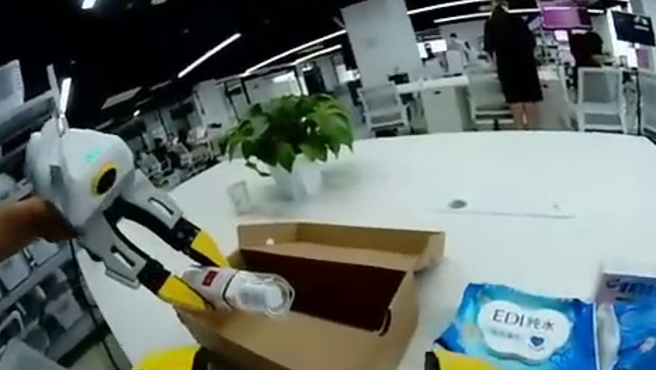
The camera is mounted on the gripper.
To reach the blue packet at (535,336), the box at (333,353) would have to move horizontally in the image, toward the right.
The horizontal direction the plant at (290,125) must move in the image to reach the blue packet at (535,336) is right.
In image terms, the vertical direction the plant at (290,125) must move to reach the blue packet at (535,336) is down.
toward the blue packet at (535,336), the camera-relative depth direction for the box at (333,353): closer
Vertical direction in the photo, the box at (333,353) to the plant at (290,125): up.
